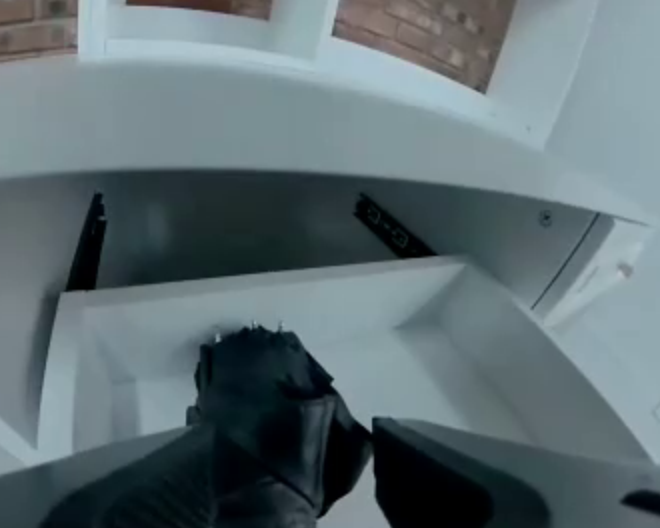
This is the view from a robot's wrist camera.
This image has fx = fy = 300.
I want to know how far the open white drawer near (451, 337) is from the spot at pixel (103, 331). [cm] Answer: Around 30.6 centimeters.
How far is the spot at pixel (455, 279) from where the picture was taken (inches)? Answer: Approximately 11.3 inches.
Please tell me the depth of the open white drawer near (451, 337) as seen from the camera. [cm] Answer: Maybe 30.5 centimeters.
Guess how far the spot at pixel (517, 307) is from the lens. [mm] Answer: Looks like 246 millimeters.
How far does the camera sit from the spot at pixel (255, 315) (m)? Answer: Close to 0.189 meters.
